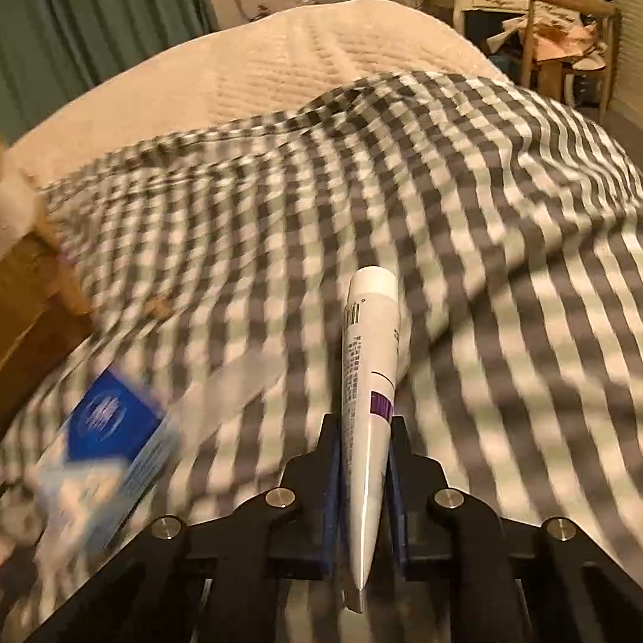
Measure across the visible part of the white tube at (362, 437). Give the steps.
Real size ≈ 1.3 cm
Endpoints: (342, 437), (389, 439)
Apparent size = √((389 − 342)² + (439 − 437)²) = 47 px
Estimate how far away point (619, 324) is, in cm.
12.2
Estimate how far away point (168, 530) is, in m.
0.06
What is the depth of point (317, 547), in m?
0.06
